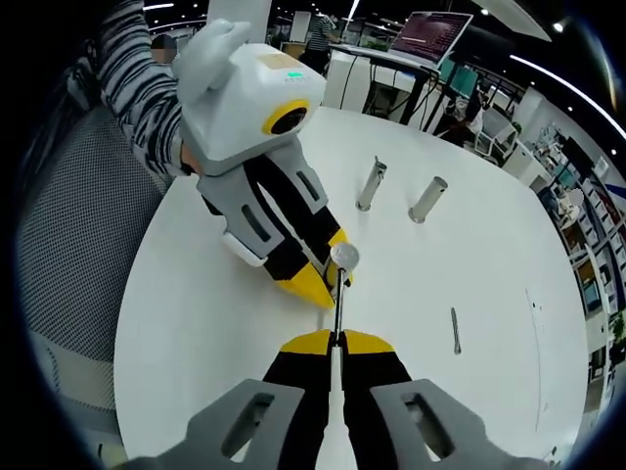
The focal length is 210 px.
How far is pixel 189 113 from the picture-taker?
0.230 feet

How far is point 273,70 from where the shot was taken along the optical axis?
0.211 feet

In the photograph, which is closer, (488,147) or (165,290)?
(165,290)

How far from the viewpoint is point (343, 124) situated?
378mm

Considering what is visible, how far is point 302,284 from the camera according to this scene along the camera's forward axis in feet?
0.45

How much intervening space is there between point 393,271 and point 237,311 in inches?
6.12

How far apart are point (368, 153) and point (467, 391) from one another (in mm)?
371

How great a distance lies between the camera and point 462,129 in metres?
1.59

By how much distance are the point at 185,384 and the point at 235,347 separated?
0.202 ft

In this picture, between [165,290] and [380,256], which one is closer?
[165,290]

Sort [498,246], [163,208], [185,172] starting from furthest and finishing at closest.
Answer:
[498,246], [163,208], [185,172]

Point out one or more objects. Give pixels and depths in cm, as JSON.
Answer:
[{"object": "loose cotter pin", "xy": [456, 330], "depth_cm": 17.6}]

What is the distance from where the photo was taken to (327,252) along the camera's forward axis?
16.1 cm

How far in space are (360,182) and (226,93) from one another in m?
0.23

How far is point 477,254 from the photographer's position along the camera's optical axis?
0.24 meters

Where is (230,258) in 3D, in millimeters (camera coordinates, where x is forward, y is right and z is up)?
(182, -89, -17)

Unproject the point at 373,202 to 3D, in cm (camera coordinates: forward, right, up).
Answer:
(25.7, 6.1, 4.8)

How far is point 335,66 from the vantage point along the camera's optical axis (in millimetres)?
1364
